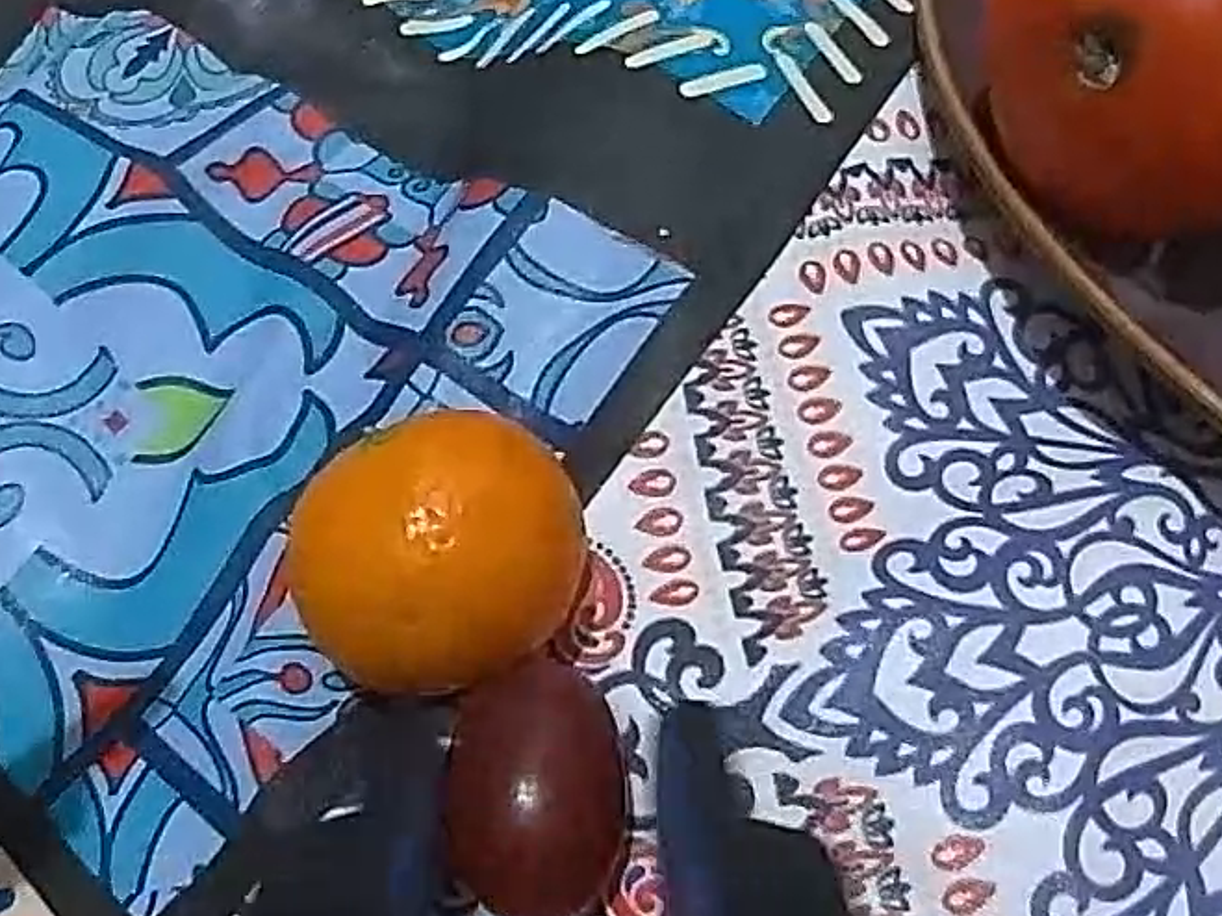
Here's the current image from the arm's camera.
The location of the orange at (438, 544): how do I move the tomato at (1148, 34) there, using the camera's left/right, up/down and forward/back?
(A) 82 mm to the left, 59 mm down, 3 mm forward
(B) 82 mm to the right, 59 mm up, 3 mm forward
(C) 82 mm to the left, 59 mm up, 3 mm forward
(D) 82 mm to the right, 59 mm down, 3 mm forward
A

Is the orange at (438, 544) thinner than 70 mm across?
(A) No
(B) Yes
B

